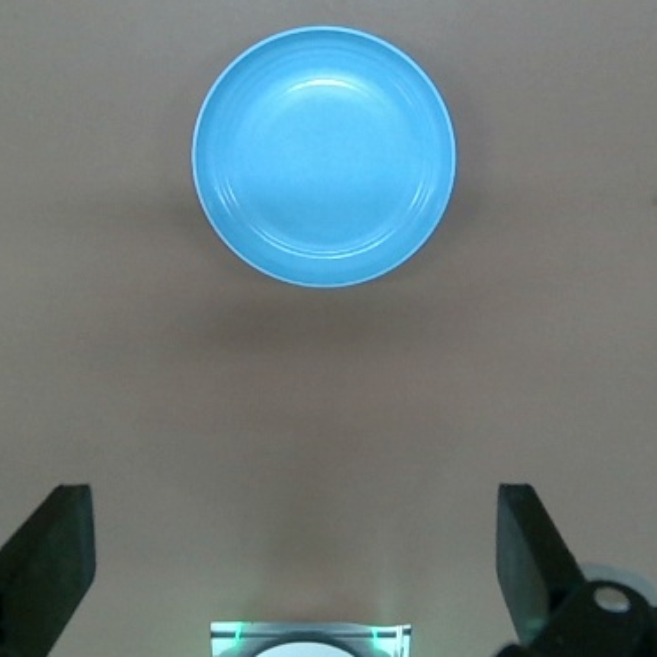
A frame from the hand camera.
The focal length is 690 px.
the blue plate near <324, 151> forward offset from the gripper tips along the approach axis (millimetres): 380
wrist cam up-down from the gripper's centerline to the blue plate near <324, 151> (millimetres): up by 98
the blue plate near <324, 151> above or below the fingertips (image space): above
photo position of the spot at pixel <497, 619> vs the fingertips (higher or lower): lower
